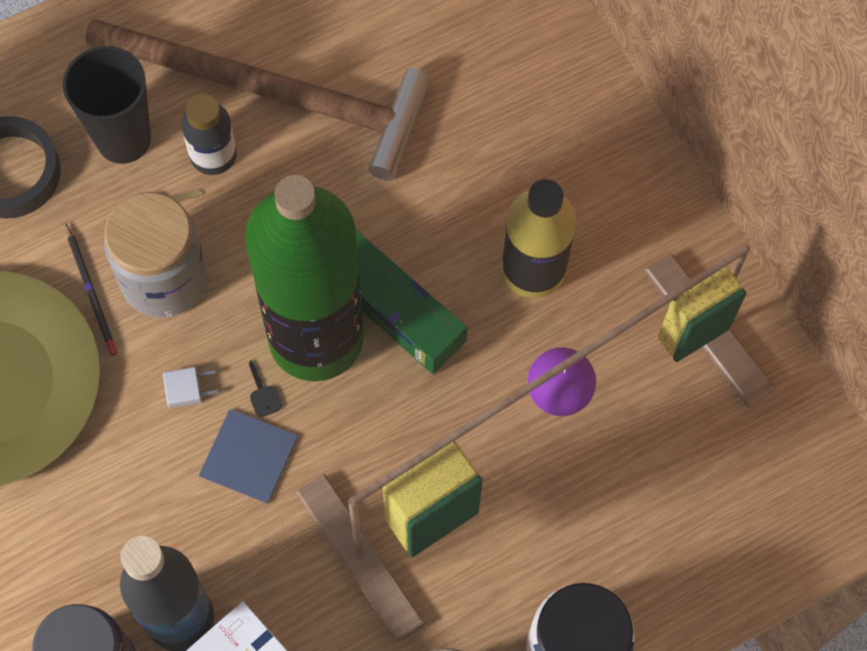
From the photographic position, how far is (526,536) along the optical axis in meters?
1.544

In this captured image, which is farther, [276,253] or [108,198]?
[108,198]

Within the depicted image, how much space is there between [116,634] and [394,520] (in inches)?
9.50

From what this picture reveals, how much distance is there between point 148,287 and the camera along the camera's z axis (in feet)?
5.045

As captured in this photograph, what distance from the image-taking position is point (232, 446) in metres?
1.565

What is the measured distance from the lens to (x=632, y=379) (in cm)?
159.6

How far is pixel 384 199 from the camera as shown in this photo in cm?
165.7

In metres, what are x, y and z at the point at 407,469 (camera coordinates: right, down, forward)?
(-0.020, 0.112, 1.360)

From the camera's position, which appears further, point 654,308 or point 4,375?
point 4,375

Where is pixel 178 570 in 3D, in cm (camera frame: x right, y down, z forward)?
(-19.9, 19.0, 136.1)

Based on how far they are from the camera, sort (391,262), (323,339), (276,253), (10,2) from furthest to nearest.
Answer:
(10,2) → (391,262) → (323,339) → (276,253)

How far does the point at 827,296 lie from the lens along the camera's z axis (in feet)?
5.014

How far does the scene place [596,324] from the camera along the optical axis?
5.299ft

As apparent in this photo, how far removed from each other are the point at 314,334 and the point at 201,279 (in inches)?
6.59

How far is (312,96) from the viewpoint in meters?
1.667

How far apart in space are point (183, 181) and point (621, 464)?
0.492 m

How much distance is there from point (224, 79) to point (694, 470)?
0.579 meters
